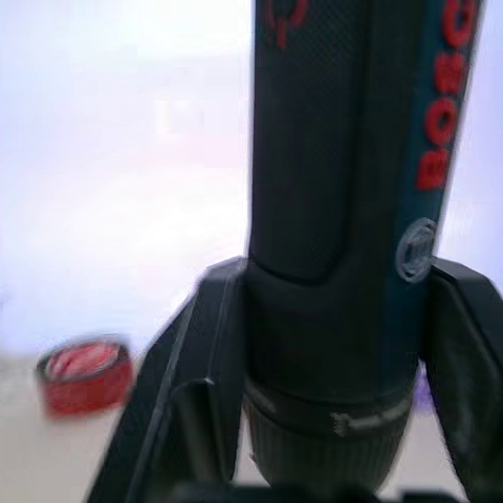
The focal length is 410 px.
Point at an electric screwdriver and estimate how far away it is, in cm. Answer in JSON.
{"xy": [361, 79], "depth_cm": 5.9}
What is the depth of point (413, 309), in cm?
7.3
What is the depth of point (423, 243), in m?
0.07
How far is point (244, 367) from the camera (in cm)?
8.8
